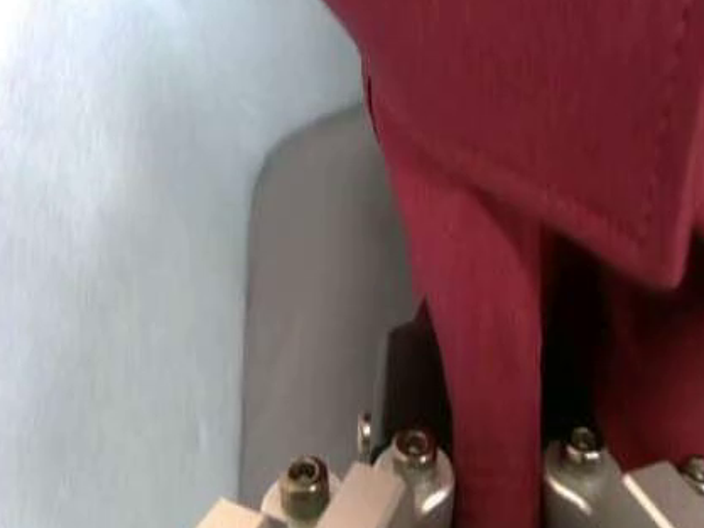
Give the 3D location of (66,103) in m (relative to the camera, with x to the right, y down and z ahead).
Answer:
(-0.228, -0.095, 0.475)

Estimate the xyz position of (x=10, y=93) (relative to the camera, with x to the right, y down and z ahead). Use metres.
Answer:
(-0.246, -0.091, 0.432)

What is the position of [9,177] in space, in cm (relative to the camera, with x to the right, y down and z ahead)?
(-24.0, -4.4, 41.6)

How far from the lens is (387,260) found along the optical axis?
2.115 ft

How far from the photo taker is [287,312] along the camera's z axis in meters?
0.666

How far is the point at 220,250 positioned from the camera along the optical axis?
0.647 m

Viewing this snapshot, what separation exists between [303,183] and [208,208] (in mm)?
141

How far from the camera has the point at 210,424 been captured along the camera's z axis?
0.564 m

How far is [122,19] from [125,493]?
326 mm

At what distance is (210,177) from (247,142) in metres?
0.115

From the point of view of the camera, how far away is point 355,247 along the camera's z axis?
66.7 centimetres

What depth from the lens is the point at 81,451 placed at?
41.3 centimetres

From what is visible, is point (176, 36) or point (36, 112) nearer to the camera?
point (36, 112)

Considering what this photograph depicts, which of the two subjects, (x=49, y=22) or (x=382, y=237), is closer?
(x=49, y=22)

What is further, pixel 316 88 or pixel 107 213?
pixel 316 88

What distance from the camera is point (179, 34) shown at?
617mm

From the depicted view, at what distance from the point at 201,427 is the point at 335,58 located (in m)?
0.371

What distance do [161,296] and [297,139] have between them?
302 millimetres

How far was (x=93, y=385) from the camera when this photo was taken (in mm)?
435

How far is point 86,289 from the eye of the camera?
450mm

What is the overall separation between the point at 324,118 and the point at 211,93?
15.3 centimetres
